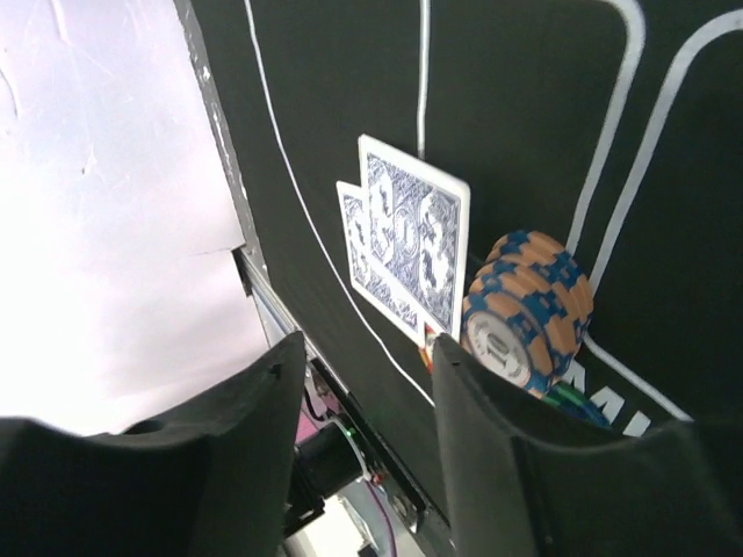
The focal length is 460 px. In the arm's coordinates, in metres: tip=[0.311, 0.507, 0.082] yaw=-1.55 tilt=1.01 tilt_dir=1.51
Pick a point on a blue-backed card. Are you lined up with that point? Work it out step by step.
Blue-backed card: pixel (419, 203)
Going straight down, the gripper lands at: (458, 297)
Offset right in the image: about -0.033 m
Offset up in the image: about 0.019 m
Image right, in the arm's axes = (cos(yaw), sin(yaw)) = (cos(-1.55), sin(-1.55)) = (0.021, -1.000)
Image up, in the arm's axes = (-sin(yaw), cos(yaw)) = (1.000, 0.021)
Move = offset right * image right + offset up * image up = -0.033 * (0.021, -1.000) + 0.019 * (1.000, 0.021) = (0.018, 0.033) m
Target = tip + move = (0.311, 0.507) + (0.018, 0.033) = (0.329, 0.540) m
Distance to move = sqrt(0.018^2 + 0.033^2) = 0.038 m
Lined up (within 0.02 m)? 0.038 >= 0.02, so no
